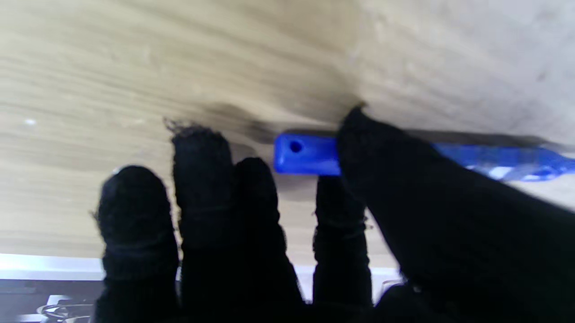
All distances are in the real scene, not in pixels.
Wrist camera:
Measured point to point, the spot at pixel (107, 157) and the spot at pixel (422, 50) are 0.12 meters apart.
From the lens, the spot at pixel (422, 50) is about 0.06 meters away.
In the comparison between the spot at pixel (107, 157) and the spot at pixel (77, 123), the closer to the camera is the spot at pixel (77, 123).
Checking the spot at pixel (26, 298) against the spot at pixel (475, 121), the farther from the camera turns out to be the spot at pixel (26, 298).
The scene depth at the spot at pixel (404, 57) is 0.06 meters.
The depth of the spot at pixel (86, 94) is 0.07 meters.
The 3D distance between the spot at pixel (77, 123) and the spot at pixel (26, 298) comes to 0.49 meters.
The vector from the spot at pixel (86, 94) to the spot at pixel (404, 57) has a length of 0.09 meters.
